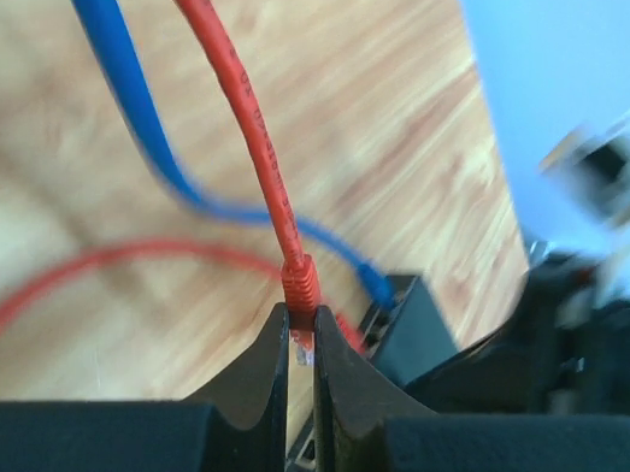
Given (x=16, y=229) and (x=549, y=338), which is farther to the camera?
(x=549, y=338)

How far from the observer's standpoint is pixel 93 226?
0.172 meters

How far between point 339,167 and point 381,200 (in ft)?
0.157

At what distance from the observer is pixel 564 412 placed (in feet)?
0.623

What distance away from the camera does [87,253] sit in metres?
0.170

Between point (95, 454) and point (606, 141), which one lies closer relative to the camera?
point (95, 454)

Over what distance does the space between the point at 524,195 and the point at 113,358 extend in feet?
1.711

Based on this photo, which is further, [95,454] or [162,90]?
[162,90]

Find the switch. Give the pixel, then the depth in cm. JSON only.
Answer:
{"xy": [400, 317], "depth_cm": 28.3}

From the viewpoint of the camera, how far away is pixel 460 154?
16.28 inches

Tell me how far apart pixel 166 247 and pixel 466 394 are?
6.30 inches

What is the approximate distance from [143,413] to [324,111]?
0.259 metres

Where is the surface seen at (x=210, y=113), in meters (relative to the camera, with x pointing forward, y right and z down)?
(0.215, -0.048, -0.056)

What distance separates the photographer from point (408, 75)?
1.152 ft

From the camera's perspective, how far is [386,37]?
330 mm

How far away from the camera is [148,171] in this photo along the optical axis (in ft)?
0.625

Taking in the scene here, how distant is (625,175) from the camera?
178 mm

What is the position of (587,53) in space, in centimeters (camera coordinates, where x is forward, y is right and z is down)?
(43.7, 24.9, -16.7)
